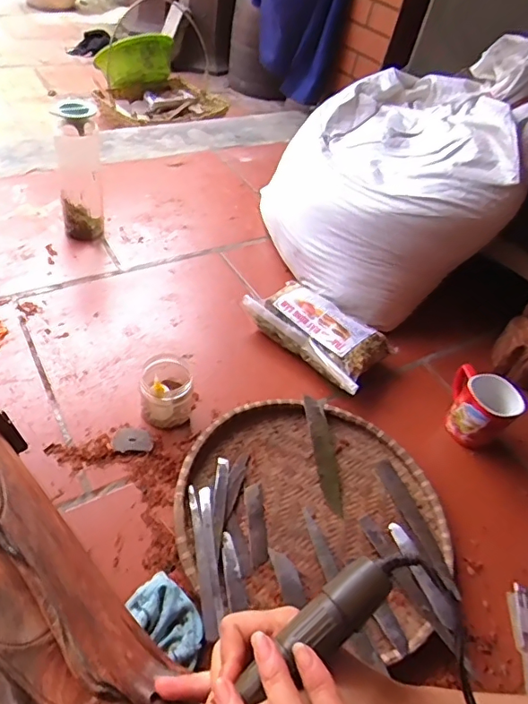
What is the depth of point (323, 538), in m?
0.625
